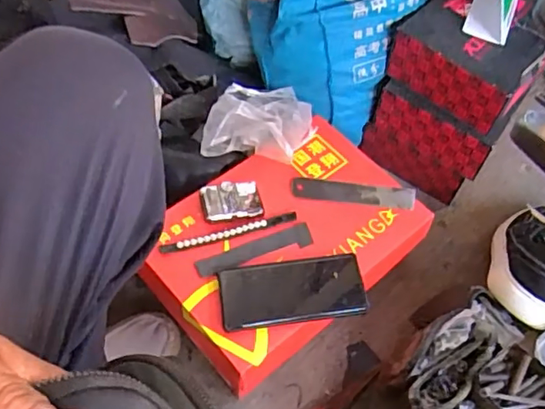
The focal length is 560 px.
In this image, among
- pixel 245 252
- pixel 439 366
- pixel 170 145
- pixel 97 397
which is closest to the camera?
pixel 97 397

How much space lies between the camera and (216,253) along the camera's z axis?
64.5 cm

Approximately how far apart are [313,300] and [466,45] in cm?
36.6

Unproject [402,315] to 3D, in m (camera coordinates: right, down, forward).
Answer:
(0.174, 0.148, 0.741)

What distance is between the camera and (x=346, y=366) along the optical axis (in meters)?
0.699

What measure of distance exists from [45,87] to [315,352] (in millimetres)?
470

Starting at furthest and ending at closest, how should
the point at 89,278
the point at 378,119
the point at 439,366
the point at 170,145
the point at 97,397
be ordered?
the point at 378,119 → the point at 170,145 → the point at 439,366 → the point at 89,278 → the point at 97,397

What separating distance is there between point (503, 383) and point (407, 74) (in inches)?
15.65

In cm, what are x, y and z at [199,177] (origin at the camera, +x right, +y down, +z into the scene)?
(-9.0, -3.3, 70.7)

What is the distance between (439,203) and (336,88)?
23.0 centimetres

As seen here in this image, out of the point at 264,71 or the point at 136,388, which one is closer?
the point at 136,388

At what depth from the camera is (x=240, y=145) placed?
0.709 m

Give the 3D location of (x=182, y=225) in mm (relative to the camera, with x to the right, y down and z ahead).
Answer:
(-105, 24, 663)

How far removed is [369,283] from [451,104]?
0.252 m

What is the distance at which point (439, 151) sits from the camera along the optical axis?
0.761m

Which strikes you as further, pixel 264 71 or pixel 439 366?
pixel 264 71

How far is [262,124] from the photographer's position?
0.693 meters

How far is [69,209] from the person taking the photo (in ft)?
1.247

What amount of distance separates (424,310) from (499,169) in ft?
0.907

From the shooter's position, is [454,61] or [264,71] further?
[264,71]

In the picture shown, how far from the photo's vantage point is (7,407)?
19.7cm

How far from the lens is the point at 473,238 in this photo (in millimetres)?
819

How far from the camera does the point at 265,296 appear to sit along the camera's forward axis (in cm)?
61.9
